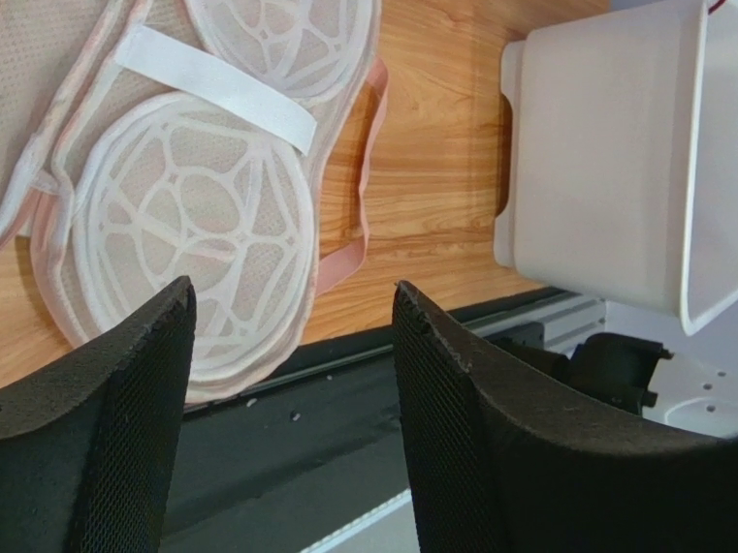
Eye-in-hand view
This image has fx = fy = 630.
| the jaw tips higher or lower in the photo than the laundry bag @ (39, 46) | lower |
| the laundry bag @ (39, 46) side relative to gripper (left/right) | left |
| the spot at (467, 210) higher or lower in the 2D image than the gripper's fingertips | higher |
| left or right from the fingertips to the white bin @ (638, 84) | right |
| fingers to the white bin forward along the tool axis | 0.306 meters |
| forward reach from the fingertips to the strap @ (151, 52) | 0.172 meters |
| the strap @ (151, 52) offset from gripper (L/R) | 0.070 meters left |
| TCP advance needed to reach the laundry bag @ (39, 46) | 0.156 meters |
